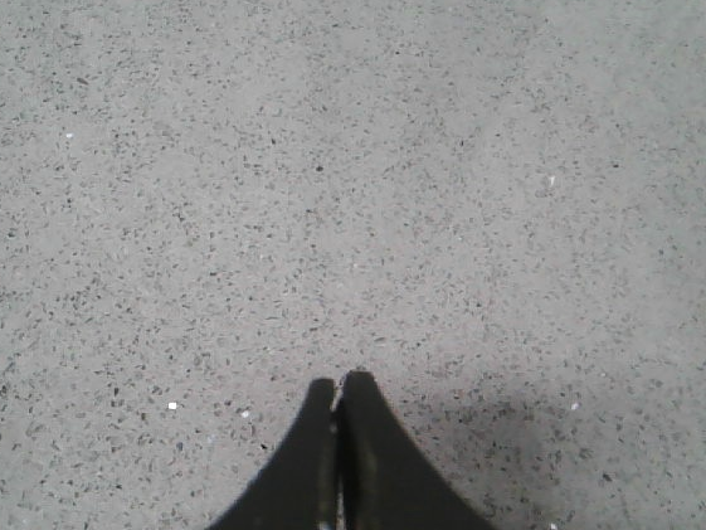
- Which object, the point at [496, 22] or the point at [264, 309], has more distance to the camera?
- Looks like the point at [496, 22].
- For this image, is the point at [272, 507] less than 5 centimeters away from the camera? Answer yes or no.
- No
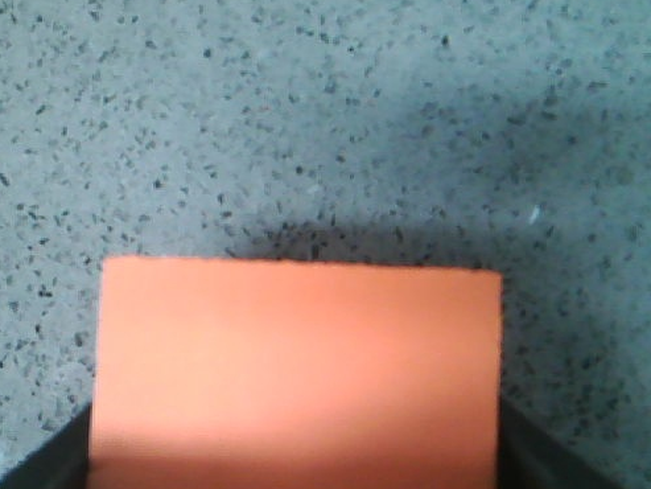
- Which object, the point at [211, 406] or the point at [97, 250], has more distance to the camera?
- Looks like the point at [97, 250].
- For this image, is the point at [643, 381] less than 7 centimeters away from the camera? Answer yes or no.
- No
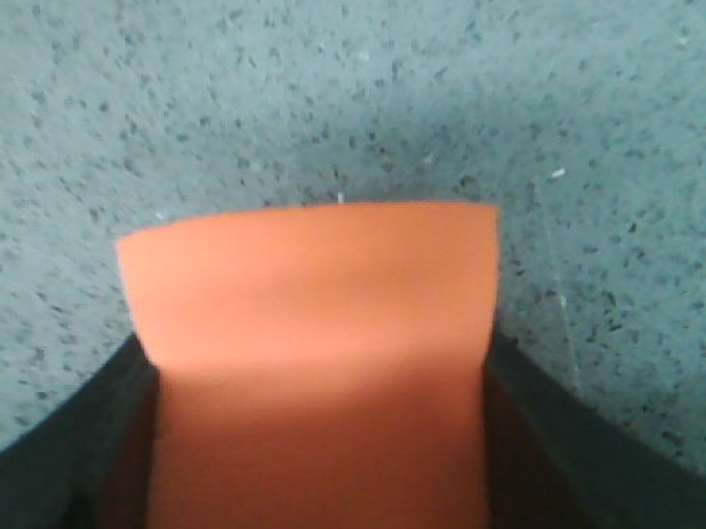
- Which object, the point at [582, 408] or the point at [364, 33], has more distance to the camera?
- Looks like the point at [364, 33].
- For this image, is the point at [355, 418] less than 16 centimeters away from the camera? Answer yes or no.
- Yes
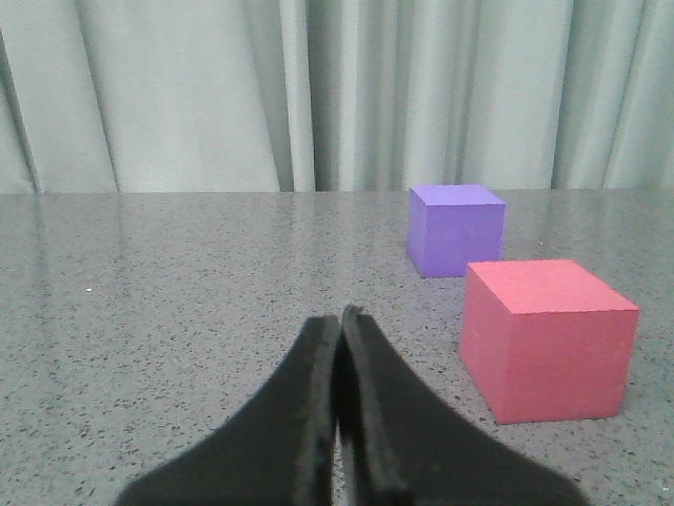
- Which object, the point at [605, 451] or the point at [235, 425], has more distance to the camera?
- Looks like the point at [605, 451].
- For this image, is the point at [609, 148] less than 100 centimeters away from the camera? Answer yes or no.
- Yes
